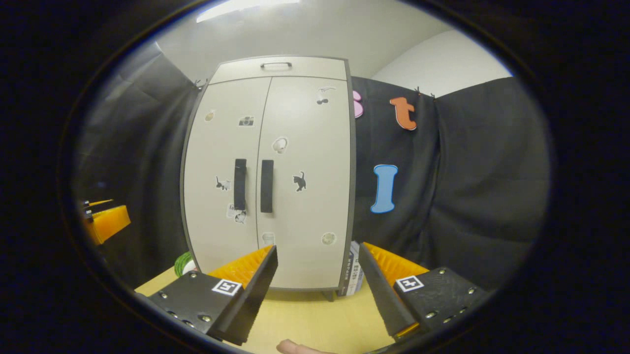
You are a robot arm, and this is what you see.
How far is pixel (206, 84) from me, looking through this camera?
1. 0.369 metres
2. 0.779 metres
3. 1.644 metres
1.
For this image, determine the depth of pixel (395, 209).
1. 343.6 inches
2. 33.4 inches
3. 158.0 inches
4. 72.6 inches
2.
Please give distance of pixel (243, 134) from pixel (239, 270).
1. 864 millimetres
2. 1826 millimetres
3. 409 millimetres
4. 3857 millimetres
3.
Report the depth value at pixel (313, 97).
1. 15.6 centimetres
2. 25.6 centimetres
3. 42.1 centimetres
3.
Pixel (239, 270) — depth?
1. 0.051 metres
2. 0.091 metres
2.
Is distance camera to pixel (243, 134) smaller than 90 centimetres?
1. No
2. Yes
2.
